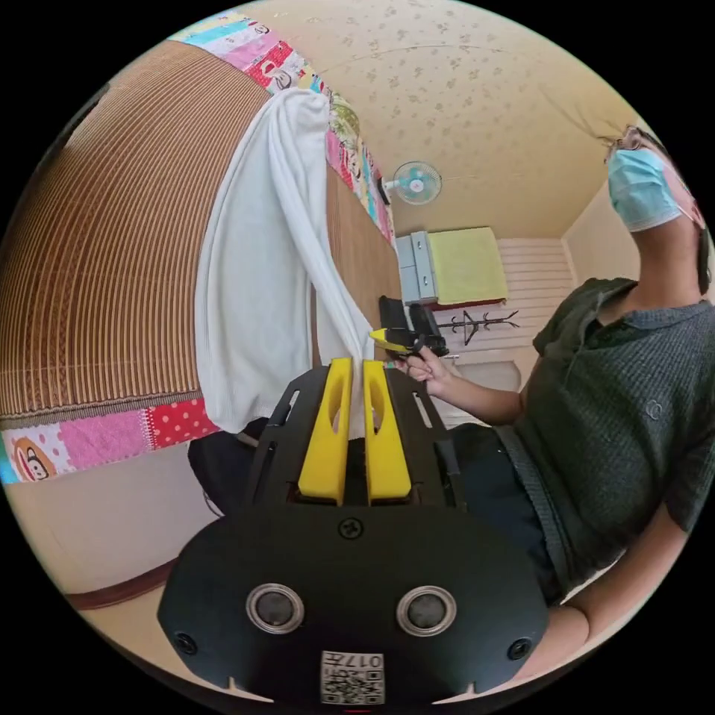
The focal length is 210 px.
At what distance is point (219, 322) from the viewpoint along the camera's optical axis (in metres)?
0.28

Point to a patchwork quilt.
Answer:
(89,439)

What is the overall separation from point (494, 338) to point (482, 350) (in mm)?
225

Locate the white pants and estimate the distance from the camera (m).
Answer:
(254, 260), 0.326 m

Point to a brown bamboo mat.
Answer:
[112, 245]

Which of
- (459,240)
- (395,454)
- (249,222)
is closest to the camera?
(395,454)

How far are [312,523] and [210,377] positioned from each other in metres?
0.29

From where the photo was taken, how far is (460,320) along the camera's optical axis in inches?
98.23

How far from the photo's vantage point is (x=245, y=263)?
313 mm

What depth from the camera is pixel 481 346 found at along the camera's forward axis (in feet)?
8.08

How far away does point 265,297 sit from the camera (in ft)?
1.16

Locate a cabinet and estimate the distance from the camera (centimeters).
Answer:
(417, 268), 225.5 centimeters

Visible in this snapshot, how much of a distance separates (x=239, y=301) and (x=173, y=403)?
0.613 ft

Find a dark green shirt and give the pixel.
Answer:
(611, 387)

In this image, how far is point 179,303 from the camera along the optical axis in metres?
0.22

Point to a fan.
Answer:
[416,181]

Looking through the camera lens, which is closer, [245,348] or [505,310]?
[245,348]

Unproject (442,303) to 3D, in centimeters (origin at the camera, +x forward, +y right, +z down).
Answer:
(229.8, 99.3, -63.6)

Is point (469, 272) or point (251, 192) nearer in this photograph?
point (251, 192)

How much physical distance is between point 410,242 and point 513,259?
147.6 cm

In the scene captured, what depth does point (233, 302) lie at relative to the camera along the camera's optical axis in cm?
29.8

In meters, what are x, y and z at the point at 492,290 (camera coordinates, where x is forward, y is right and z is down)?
(2.104, 1.572, -0.794)

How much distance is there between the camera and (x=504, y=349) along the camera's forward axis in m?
2.35
